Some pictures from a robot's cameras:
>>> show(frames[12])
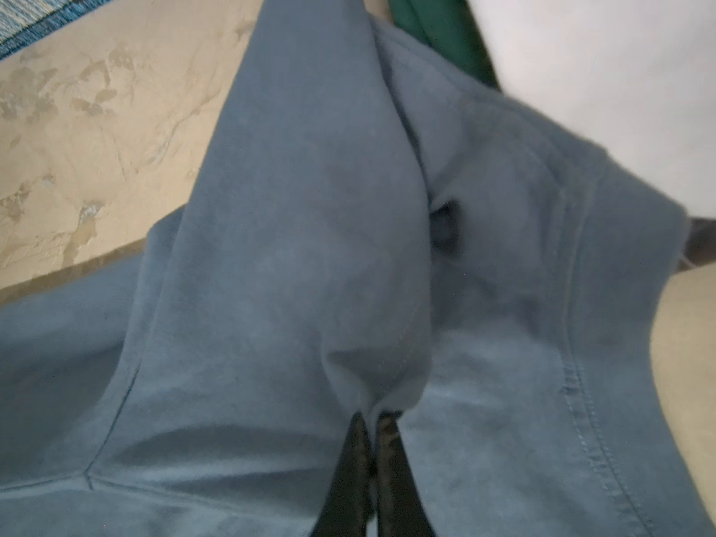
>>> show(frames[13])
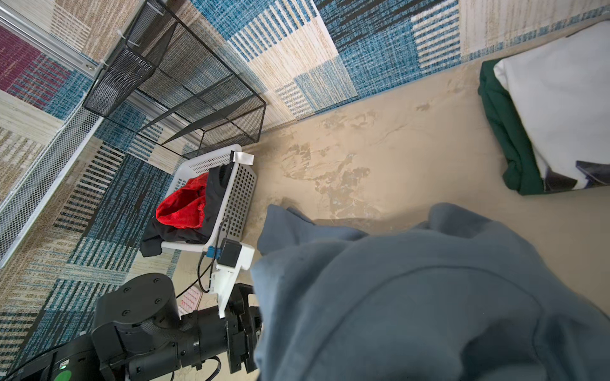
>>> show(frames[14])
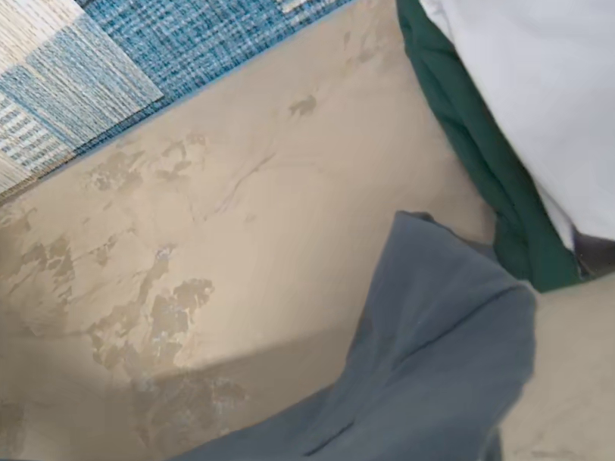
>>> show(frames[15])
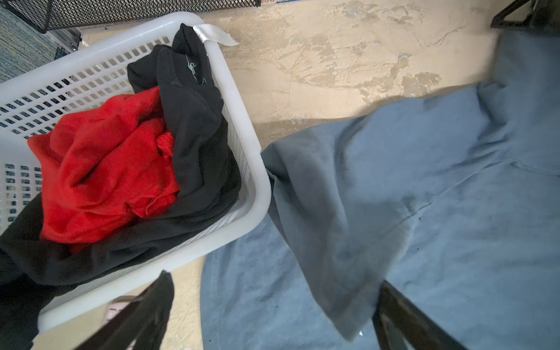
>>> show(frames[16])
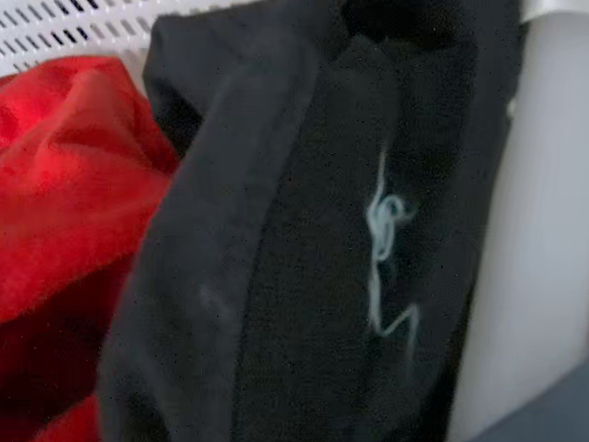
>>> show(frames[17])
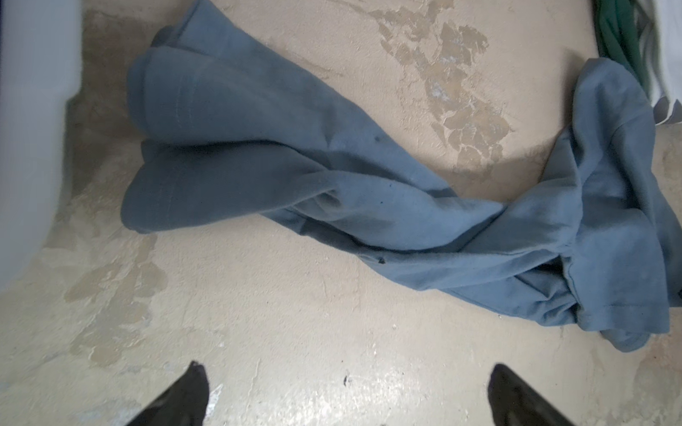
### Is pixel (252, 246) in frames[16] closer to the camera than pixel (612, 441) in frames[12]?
Yes

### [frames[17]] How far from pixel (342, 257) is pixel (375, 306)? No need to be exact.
46 mm

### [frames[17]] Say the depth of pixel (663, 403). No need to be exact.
348 mm

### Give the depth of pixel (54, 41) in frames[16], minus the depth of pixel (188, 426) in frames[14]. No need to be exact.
-83 mm

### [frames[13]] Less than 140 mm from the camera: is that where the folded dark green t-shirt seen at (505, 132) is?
No

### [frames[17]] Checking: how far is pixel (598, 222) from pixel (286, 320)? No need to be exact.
287 mm

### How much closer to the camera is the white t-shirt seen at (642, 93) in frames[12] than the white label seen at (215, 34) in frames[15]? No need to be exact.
134 mm

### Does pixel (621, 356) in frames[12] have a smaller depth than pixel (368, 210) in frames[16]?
No

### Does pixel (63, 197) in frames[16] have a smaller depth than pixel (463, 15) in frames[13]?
Yes

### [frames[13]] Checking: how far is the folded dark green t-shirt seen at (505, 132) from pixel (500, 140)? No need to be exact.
11 mm

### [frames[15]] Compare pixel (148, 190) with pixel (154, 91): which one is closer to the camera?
Pixel (148, 190)

